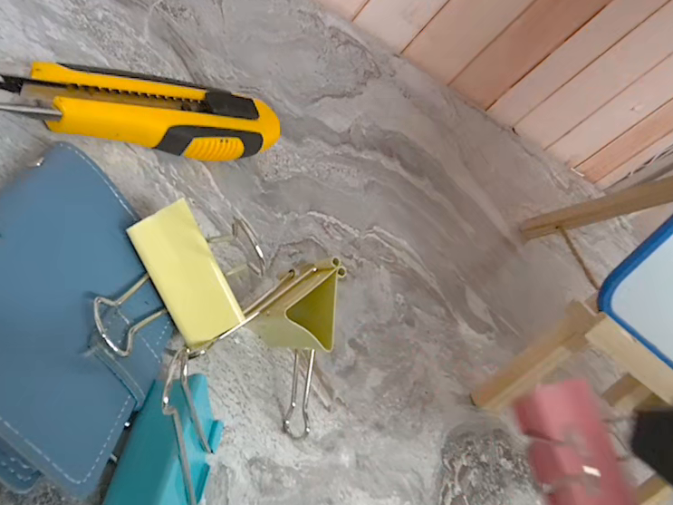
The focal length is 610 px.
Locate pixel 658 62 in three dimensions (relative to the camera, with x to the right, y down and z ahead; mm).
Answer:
(314, -173, 688)

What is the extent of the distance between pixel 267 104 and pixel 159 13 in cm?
7.5

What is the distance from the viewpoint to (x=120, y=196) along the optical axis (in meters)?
0.230

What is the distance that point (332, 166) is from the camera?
0.381 meters

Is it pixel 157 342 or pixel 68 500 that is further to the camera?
pixel 157 342

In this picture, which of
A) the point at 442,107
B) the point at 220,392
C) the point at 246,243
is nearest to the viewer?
the point at 220,392

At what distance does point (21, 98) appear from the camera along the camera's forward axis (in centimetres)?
22.5

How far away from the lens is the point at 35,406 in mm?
166

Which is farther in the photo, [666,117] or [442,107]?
[666,117]

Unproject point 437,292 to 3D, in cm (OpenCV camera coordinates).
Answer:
(6.0, 2.6, 40.1)

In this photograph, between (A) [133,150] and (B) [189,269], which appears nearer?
(B) [189,269]

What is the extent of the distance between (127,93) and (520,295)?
0.333 metres

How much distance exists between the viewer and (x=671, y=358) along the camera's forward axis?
370 millimetres

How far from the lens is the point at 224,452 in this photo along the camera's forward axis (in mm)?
230

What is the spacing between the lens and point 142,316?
213 millimetres

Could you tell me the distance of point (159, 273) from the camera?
22.0 cm

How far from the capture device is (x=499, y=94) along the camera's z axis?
0.664 meters

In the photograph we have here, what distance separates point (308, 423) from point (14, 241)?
14.4cm

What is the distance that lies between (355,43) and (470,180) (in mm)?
135

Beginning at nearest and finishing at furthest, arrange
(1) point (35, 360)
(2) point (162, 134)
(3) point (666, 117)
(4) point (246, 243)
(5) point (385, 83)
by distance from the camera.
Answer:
(1) point (35, 360) → (2) point (162, 134) → (4) point (246, 243) → (5) point (385, 83) → (3) point (666, 117)

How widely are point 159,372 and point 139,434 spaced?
29mm

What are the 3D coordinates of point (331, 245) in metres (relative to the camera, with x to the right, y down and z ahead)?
(-0.006, -0.002, 0.343)

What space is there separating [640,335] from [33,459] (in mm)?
316
